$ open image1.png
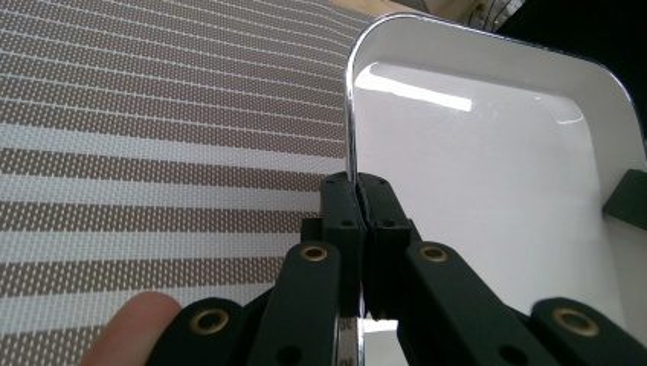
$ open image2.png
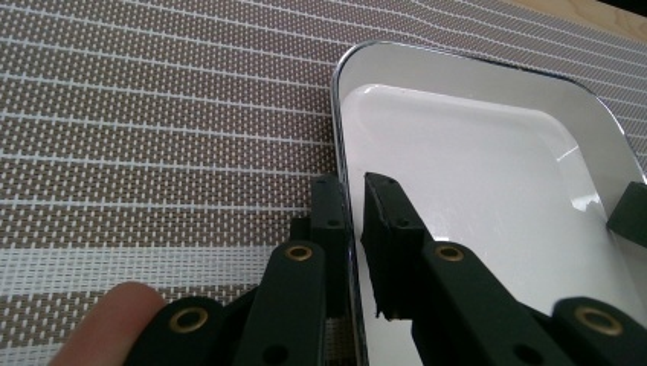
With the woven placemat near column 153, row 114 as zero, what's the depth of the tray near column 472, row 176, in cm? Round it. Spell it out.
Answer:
three centimetres
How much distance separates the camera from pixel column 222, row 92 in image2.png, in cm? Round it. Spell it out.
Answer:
twelve centimetres
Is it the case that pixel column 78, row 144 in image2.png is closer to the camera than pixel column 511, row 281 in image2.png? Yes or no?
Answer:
yes
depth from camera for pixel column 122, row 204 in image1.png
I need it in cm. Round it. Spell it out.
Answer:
thirteen centimetres
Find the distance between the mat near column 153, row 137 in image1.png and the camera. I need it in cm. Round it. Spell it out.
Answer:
fifteen centimetres
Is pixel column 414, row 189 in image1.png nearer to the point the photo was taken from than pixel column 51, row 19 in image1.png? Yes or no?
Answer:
yes
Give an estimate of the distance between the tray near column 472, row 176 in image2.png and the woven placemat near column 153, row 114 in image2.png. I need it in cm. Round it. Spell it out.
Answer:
thirteen centimetres
